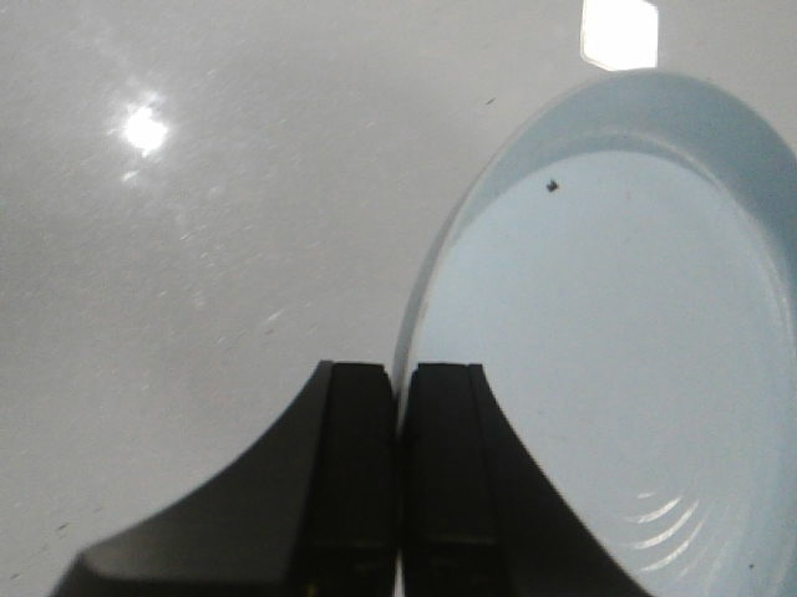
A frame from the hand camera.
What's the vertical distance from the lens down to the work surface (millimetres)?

It's 240mm up.

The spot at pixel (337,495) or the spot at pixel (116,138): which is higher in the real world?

It's the spot at pixel (337,495).

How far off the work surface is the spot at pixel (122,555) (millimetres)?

Its height is 165mm.

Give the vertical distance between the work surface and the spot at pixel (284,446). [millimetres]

Its height is 150mm.

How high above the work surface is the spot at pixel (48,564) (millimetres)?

It's 0mm up.

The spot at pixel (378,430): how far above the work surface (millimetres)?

It's 149mm up.

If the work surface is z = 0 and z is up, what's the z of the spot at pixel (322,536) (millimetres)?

Its height is 164mm.

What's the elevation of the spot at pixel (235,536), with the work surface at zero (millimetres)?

Its height is 165mm.

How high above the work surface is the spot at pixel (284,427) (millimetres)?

It's 145mm up.

